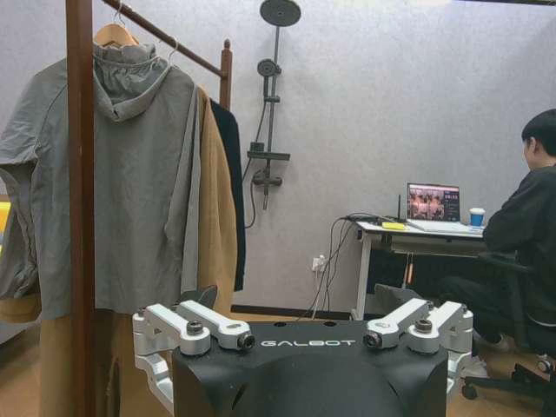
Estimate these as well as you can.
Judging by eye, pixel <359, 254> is two hundred thirty-eight centimetres from the camera.
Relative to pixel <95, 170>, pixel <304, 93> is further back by one hundred forty-four centimetres.
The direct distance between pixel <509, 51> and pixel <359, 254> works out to one hundred sixty-six centimetres.
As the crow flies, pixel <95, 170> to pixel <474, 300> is one hundred sixty-three centimetres.
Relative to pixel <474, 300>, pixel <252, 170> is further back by seventy-four centimetres.
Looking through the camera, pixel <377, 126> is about two hundred twenty-nine centimetres away.
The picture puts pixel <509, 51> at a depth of two hundred twenty-three centimetres.
